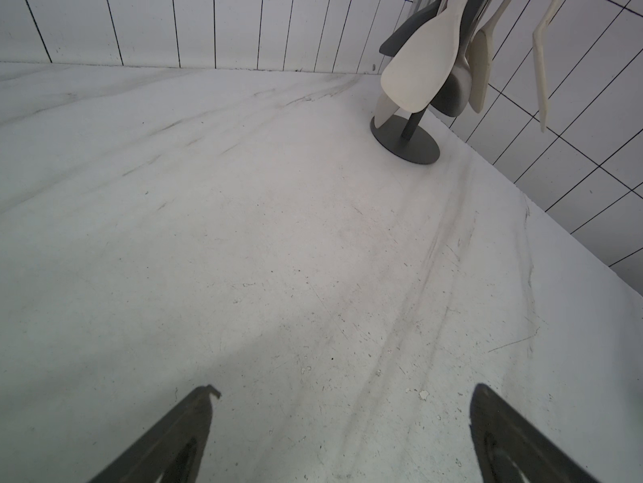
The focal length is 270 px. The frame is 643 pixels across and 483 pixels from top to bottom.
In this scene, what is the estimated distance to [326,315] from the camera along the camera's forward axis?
0.799ft

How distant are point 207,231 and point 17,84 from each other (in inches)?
10.21

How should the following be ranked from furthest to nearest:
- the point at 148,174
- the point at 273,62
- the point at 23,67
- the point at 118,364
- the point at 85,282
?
the point at 273,62 > the point at 23,67 > the point at 148,174 > the point at 85,282 > the point at 118,364

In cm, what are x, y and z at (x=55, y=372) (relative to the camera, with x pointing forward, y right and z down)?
(17.0, -16.2, 7.5)

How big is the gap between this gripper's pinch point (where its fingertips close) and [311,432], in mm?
120

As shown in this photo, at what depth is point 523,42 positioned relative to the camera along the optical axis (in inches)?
19.88

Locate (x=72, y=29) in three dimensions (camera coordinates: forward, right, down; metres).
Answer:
(0.356, -0.315, -0.251)

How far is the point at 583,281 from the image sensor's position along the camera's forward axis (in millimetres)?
394

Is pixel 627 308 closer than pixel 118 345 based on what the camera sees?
No

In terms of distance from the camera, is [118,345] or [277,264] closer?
[118,345]

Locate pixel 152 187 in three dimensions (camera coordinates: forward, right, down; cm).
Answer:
(26.9, -16.3, -4.9)

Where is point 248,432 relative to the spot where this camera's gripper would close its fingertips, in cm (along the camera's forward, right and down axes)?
(8.5, -5.1, 6.7)

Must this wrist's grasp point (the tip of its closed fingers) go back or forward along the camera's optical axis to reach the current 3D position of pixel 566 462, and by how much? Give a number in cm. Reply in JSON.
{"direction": "back", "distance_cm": 3.5}

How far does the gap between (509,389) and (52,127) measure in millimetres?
504

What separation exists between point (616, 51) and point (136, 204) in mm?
706

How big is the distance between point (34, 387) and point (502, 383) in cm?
35.6

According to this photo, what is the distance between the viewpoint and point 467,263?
33.9cm

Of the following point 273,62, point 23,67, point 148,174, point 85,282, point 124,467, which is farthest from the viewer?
point 273,62

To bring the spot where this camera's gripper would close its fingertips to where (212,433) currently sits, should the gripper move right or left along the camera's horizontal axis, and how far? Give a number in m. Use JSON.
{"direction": "left", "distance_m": 0.072}

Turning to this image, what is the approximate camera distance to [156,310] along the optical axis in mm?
206

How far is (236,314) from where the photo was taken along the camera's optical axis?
22.1 centimetres

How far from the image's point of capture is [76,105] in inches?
11.93

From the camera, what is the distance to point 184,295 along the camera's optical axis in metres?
0.219

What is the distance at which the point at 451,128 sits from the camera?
652mm

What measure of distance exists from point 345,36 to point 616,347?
67.5cm

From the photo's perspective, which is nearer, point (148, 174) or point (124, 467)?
point (124, 467)

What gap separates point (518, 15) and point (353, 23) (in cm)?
31.2
